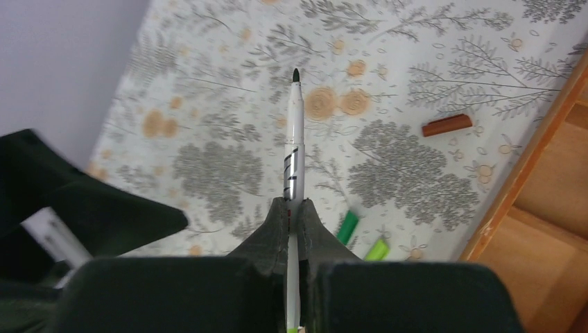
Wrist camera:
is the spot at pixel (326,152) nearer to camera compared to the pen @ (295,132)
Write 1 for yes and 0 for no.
0

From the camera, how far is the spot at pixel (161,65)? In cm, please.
47.6 centimeters

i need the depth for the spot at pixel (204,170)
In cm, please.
40.8 centimeters

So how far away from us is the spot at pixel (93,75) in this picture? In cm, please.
52.4 centimeters

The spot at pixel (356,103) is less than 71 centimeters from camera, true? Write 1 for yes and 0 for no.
1

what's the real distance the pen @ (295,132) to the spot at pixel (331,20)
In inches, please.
10.5 inches

